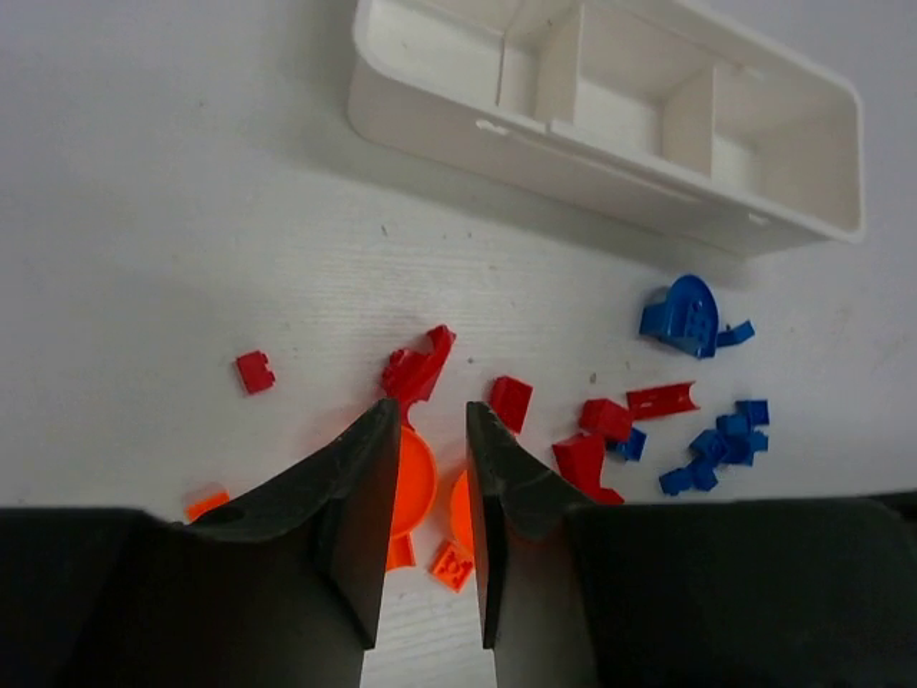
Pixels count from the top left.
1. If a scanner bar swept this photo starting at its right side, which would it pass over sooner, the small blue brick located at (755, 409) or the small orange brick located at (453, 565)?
the small blue brick
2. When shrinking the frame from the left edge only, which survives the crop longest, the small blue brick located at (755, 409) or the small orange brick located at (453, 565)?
the small blue brick
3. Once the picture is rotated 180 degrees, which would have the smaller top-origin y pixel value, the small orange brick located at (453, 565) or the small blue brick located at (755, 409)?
the small orange brick
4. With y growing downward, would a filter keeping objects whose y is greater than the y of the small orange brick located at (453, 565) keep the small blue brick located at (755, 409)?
no
